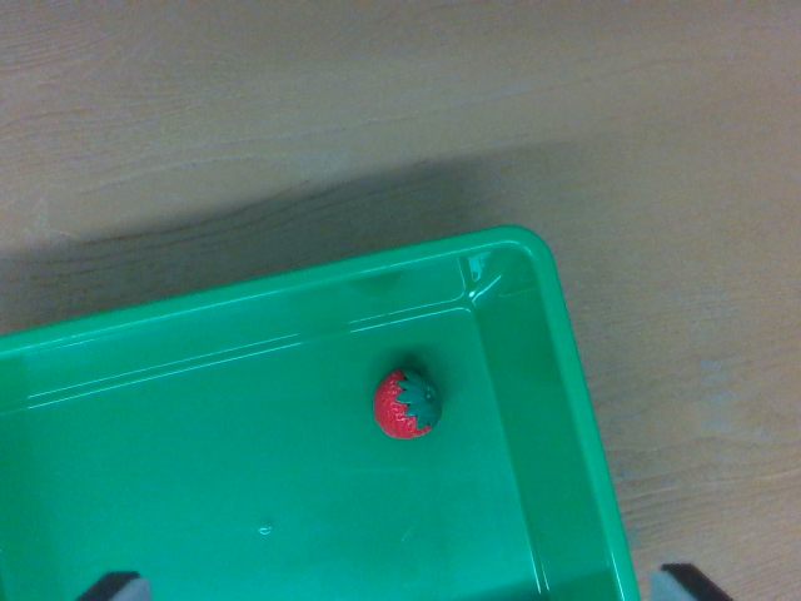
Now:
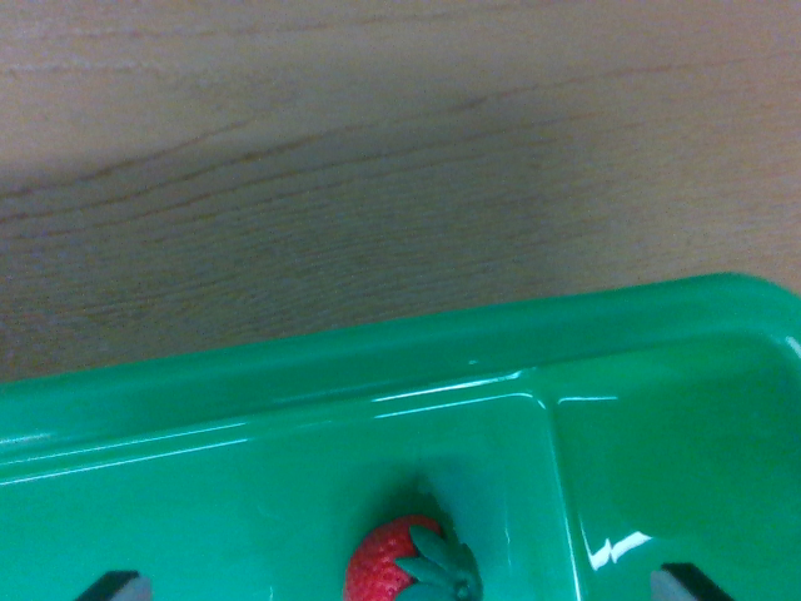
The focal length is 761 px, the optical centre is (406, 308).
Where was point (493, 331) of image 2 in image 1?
[413, 250]
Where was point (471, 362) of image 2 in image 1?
[405, 262]
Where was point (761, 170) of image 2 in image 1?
[581, 184]
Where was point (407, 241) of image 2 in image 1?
[395, 234]
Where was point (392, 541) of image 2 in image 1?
[394, 375]
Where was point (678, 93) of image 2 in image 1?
[533, 147]
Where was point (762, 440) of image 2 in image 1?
[528, 290]
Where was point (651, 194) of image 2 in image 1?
[522, 201]
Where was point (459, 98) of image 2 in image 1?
[418, 159]
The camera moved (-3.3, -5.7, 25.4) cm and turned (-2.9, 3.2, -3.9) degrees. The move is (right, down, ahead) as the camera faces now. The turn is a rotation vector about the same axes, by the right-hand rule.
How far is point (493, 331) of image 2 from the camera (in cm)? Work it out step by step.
Same point in image 1: (413, 250)
Lens distortion: small
With the camera's turn undone = (413, 250) rotated by (2.9, -3.2, 3.9) degrees = (376, 210)
Disparity in y = 210 - 331 = -121 px
Pixels from centre = 210 - 308 = -98 px
Depth = (focal length * move down - pixels from centre * move ahead) / disparity = (761 * (-5.7) - (-98) * 25.4) / (-121) = (-4337.7 - (-2489.2)) / (-121) = -1848.5 / (-121) = 15.3 cm
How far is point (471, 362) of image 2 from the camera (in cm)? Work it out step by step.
Same point in image 1: (405, 262)
Lens distortion: small
With the camera's turn undone = (405, 262) rotated by (2.9, -3.2, 3.9) degrees = (367, 222)
Disparity in y = 222 - 362 = -140 px
Pixels from centre = 222 - 308 = -86 px
Depth = (focal length * move down - pixels from centre * move ahead) / disparity = (761 * (-5.7) - (-86) * 25.4) / (-140) = (-4337.7 - (-2184.4)) / (-140) = -2153.3 / (-140) = 15.4 cm
